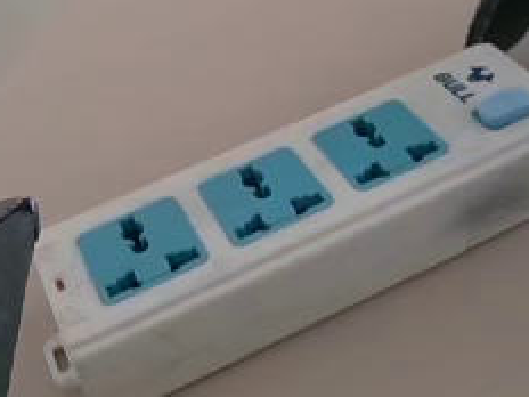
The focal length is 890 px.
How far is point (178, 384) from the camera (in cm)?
26.8
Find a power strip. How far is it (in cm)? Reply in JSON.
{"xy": [176, 279], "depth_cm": 26.3}
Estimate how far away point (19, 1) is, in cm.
47.7
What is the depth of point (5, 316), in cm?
9.2
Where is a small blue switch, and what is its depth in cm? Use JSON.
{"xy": [514, 103], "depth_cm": 29.2}
